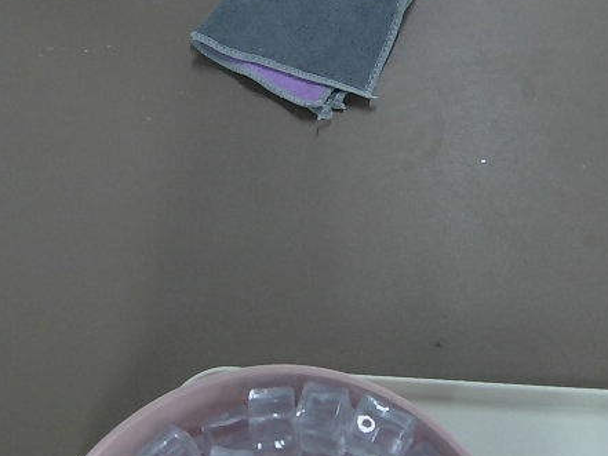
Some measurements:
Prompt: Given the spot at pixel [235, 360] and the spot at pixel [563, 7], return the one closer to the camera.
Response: the spot at pixel [235, 360]

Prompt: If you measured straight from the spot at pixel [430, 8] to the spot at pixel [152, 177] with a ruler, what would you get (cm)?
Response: 22.9 cm

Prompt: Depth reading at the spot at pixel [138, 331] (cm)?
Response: 38.5 cm

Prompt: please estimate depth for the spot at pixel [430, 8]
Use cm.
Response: 45.4 cm

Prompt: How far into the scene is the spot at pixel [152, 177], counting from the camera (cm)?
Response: 42.5 cm

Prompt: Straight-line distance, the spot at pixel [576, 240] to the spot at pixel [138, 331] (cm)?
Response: 26.9 cm

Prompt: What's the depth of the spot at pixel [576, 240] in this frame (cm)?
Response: 37.7 cm

